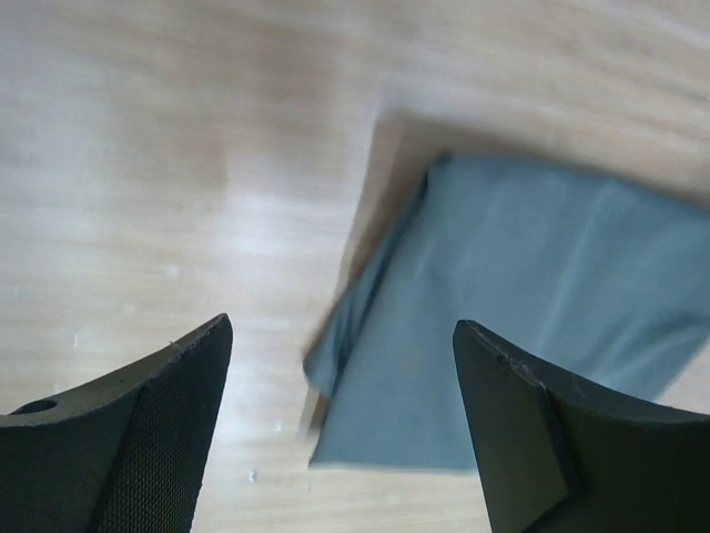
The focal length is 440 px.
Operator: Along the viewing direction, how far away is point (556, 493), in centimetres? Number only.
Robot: 7.6
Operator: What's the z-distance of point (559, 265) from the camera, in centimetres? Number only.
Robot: 24.3
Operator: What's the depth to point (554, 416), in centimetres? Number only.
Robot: 7.6
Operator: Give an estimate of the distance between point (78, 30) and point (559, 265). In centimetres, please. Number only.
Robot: 24.2
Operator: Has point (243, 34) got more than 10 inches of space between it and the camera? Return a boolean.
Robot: False
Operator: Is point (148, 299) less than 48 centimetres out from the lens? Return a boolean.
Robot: True
